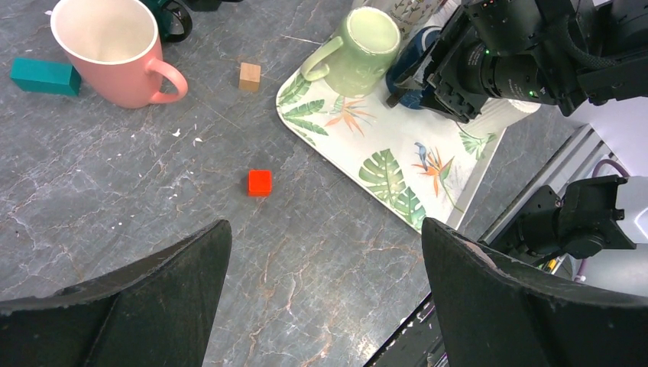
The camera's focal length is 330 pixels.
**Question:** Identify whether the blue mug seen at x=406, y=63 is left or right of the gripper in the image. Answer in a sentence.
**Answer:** Aligning the TCP with the blue mug seen at x=406, y=63 requires a shift to the right.

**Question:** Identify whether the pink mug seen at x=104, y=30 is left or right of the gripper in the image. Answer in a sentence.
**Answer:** Aligning the TCP with the pink mug seen at x=104, y=30 requires a shift to the left.

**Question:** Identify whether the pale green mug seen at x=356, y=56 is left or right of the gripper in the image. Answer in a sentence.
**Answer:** Aligning the TCP with the pale green mug seen at x=356, y=56 requires a shift to the right.

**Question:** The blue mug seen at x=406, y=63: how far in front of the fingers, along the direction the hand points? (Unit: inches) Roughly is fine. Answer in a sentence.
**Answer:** The forward offset of the blue mug seen at x=406, y=63 from the gripper's fingertips along the approach axis is 13 inches.

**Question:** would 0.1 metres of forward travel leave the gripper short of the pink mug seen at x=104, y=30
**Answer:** yes

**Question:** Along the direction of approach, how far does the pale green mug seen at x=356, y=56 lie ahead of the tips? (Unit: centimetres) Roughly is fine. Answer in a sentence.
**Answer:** In the pointing direction, the distance still to close between the jaws and the pale green mug seen at x=356, y=56 is 30 centimetres.

